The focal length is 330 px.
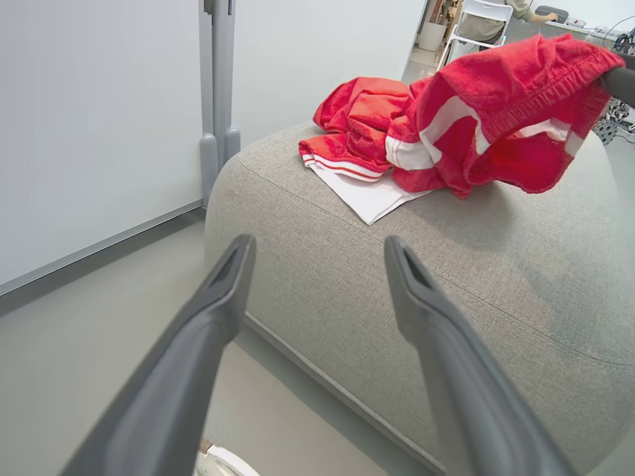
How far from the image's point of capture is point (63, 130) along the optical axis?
1.490 ft

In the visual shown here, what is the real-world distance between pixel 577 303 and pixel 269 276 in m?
0.322

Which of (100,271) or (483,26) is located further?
(483,26)

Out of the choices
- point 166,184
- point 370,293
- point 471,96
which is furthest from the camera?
point 166,184

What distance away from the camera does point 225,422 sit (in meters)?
0.471

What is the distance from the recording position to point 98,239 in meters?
0.588

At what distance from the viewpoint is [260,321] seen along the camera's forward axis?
1.555ft

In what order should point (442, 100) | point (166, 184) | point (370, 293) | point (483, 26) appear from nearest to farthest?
1. point (442, 100)
2. point (370, 293)
3. point (166, 184)
4. point (483, 26)

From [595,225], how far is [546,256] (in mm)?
132

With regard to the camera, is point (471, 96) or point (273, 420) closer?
point (471, 96)

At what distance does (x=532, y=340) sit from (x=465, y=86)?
228 mm

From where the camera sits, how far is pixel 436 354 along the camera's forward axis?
7.1 cm

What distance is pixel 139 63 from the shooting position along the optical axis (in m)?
0.498

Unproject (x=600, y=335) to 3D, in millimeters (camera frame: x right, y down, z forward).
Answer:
(250, 87, 281)

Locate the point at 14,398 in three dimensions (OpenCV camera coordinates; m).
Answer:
(-0.431, 0.231, 0.433)

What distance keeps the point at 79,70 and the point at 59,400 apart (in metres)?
0.476

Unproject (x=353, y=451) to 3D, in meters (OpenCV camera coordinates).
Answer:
(0.054, 0.314, 0.476)

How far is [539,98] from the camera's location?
241mm

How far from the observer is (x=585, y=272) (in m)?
0.321

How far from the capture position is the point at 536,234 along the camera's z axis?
35.0cm

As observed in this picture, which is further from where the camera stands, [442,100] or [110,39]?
[110,39]

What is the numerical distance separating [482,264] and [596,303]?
107 millimetres

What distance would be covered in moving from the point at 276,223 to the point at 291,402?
1.000 feet
